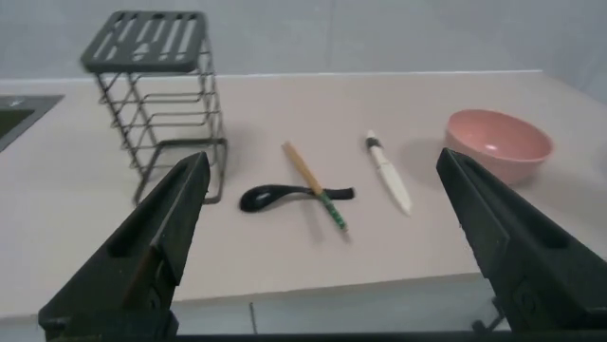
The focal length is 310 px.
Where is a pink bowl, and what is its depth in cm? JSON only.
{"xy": [499, 142], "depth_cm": 52.5}
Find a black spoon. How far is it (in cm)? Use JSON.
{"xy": [259, 198], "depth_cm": 40.6}
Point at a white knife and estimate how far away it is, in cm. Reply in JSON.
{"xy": [389, 171], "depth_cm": 48.6}
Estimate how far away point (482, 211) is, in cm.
9.5
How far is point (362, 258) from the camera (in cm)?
36.2
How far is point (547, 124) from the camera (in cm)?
67.0
